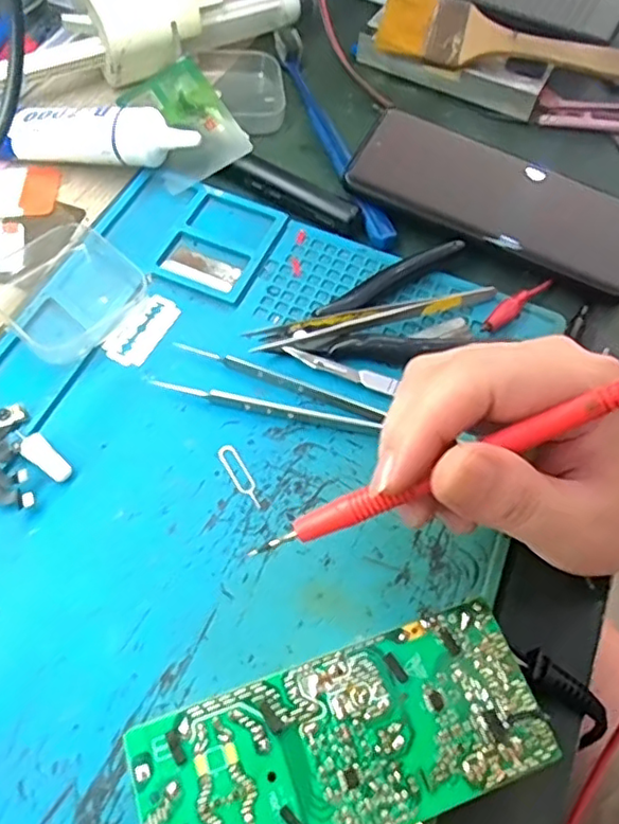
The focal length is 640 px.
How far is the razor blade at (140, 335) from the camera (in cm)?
31.4
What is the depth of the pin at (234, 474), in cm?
28.0
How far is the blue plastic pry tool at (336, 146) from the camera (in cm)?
38.8
